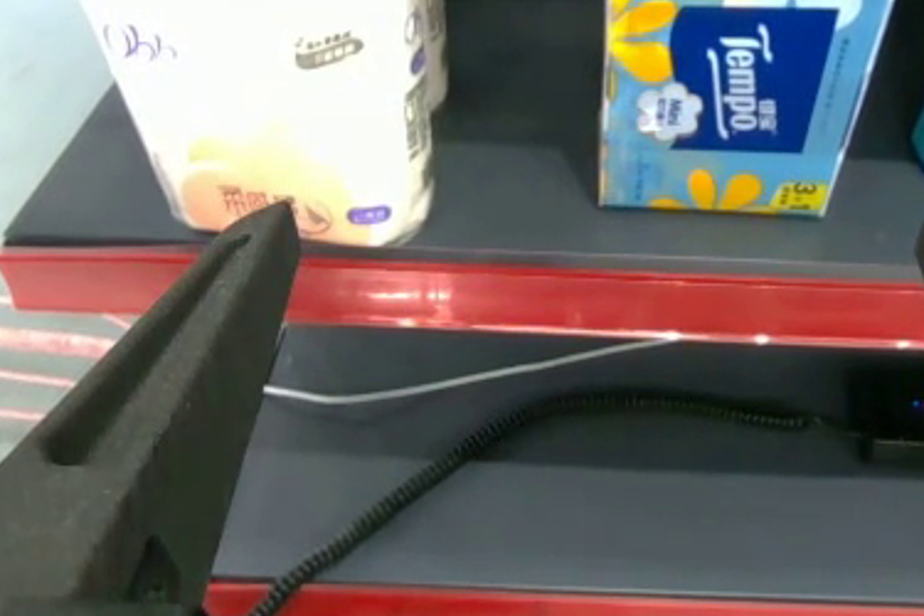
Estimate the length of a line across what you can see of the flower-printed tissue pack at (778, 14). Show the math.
True span ≈ 13.2 cm
Edge pixels: (607, 11), (888, 16)
Apparent span = √((888 - 607)² + (16 - 11)²) = 281 px
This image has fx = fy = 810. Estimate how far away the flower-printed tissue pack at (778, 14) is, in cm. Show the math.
Depth = focal length × true span / apparent span = 810 × 13.2 / 281 = 38.0 cm
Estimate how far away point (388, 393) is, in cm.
87.1
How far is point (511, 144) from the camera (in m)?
0.53
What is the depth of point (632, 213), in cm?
48.3
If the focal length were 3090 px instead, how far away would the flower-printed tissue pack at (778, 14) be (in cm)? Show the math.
Depth = focal length × true span / apparent span = 3090 × 13.2 / 281 = 145.2 cm
